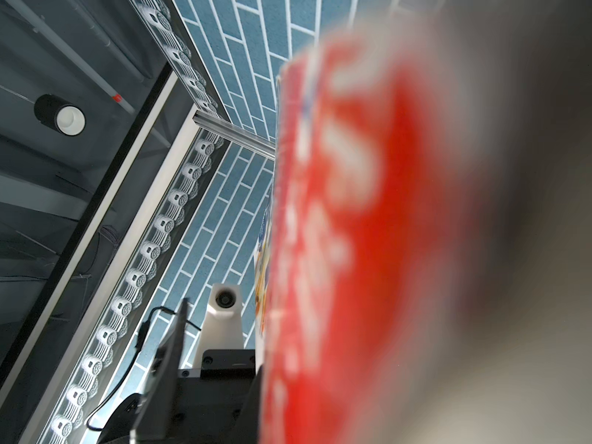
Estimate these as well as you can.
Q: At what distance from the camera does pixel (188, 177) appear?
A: The camera is 734 millimetres from pixel (188, 177).
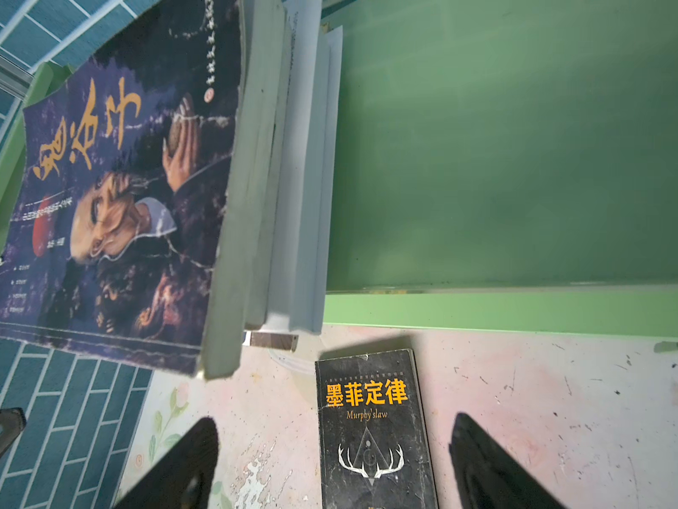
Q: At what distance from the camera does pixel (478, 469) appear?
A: The camera is 74 millimetres from pixel (478, 469).
